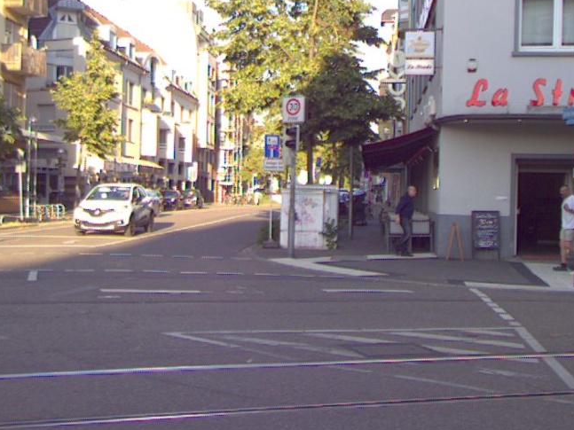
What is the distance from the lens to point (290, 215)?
917 inches

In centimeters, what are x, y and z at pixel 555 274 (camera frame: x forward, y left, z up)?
(1734, -512, -109)

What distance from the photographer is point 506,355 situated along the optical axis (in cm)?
809

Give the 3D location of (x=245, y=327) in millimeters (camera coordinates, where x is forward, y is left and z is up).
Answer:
(9025, 444, -1112)

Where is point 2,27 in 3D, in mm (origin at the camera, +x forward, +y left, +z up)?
(43714, 14691, 9265)

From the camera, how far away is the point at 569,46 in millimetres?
21058

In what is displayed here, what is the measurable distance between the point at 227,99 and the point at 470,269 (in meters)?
11.0

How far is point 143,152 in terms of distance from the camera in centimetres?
7134

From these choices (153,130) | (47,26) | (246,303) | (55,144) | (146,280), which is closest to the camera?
(246,303)

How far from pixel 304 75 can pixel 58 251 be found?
28.1 ft

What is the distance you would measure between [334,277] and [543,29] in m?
9.98

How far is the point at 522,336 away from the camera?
9227mm

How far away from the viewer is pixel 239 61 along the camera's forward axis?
26.6m

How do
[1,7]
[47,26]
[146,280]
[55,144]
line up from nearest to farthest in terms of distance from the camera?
[146,280]
[1,7]
[55,144]
[47,26]

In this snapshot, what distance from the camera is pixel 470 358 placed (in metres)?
7.97

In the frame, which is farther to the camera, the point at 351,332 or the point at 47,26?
the point at 47,26

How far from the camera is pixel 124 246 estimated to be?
20.1 m

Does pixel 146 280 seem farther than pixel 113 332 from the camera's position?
Yes

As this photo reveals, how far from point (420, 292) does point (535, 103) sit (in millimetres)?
9697

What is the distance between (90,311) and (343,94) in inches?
623

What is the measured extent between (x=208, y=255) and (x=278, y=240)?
4857 millimetres

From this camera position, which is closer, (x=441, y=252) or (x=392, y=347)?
(x=392, y=347)

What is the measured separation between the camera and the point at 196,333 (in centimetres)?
852
